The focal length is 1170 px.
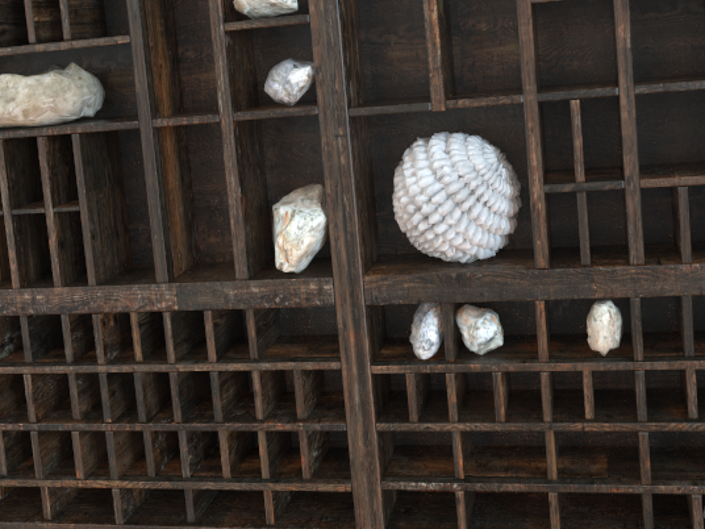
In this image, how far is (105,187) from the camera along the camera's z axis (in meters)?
0.61

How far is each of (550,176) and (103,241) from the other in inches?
9.1

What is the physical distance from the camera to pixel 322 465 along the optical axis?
2.03 feet

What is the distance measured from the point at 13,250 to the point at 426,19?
0.25 metres

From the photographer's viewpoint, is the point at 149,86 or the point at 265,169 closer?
the point at 149,86

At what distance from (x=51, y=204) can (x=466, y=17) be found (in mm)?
232

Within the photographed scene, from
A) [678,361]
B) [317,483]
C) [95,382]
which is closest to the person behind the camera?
[678,361]

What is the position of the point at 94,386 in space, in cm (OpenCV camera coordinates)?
(-14, 7, 64)

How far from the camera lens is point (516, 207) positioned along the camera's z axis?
564mm

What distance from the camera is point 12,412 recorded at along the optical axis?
2.11ft

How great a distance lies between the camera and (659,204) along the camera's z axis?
1.92 ft

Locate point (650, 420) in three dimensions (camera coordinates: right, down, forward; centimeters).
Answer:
(14, 7, 56)

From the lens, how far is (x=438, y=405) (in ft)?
1.97

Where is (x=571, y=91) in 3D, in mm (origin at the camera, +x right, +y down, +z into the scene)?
(98, -78, 531)

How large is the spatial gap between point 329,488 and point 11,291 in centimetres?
19

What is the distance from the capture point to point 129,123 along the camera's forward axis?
57 cm

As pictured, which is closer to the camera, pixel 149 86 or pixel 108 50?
pixel 149 86

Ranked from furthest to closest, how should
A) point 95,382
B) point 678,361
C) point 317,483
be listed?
point 95,382, point 317,483, point 678,361

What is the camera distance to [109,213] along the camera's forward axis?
2.02 feet

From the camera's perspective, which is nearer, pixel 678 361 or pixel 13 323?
pixel 678 361

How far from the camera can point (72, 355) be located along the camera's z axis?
0.61 meters

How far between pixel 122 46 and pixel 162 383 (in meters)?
0.18

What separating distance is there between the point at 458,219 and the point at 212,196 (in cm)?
15
